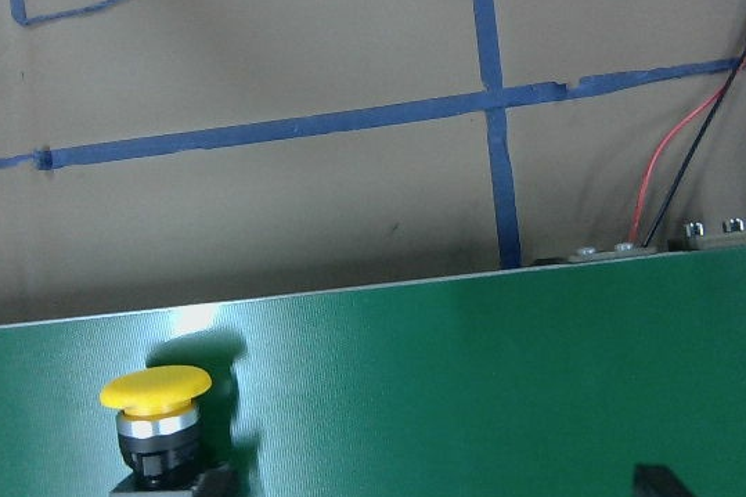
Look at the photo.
(1) Jaw opening for the yellow button, in centimetres? Return JSON.
Solution: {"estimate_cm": 1.9}
(2) How much does the yellow button measure along its longest side, in centimetres? Return JSON.
Solution: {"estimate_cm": 4.2}
(3) For this image, determine the depth of the yellow button. Report lengths in centimetres. Return JSON.
Solution: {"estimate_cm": 24.5}
